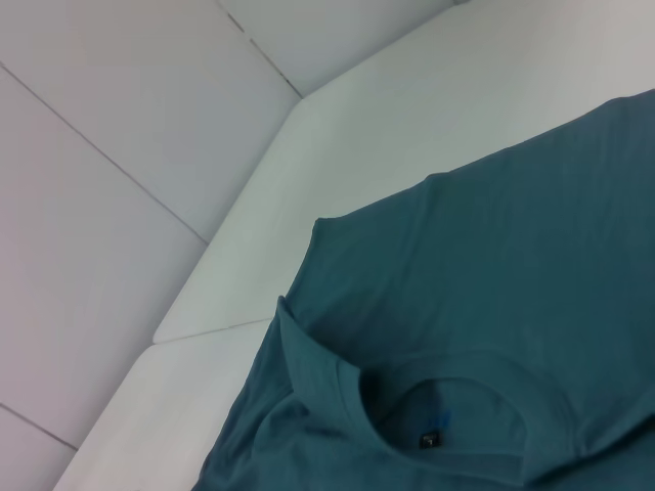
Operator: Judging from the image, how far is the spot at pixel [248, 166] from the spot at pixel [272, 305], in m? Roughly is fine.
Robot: 0.48
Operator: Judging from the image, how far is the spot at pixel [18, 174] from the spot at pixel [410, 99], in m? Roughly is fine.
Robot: 0.57
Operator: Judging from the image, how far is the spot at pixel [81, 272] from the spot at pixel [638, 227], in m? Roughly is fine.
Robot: 0.78
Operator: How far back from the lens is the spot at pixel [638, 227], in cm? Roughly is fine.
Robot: 42
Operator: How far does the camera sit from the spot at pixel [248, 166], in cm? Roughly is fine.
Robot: 116
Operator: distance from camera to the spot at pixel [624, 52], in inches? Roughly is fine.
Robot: 23
